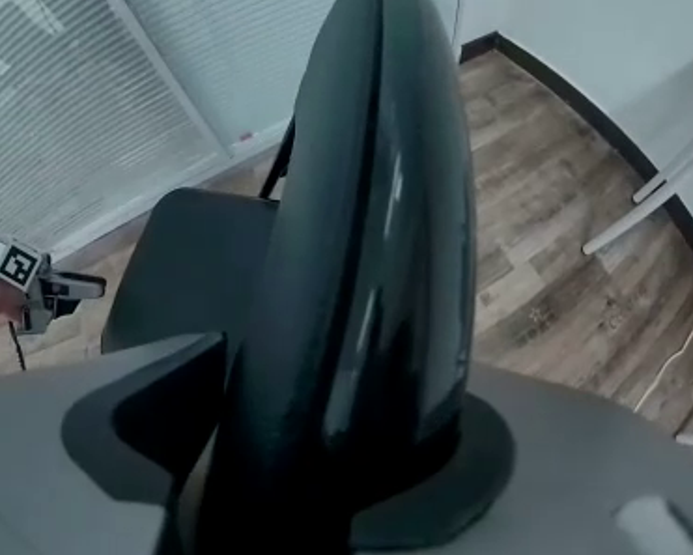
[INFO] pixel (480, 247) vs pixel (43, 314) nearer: pixel (43, 314)
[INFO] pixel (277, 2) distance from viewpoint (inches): 21.2
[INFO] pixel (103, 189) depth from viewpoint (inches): 32.4
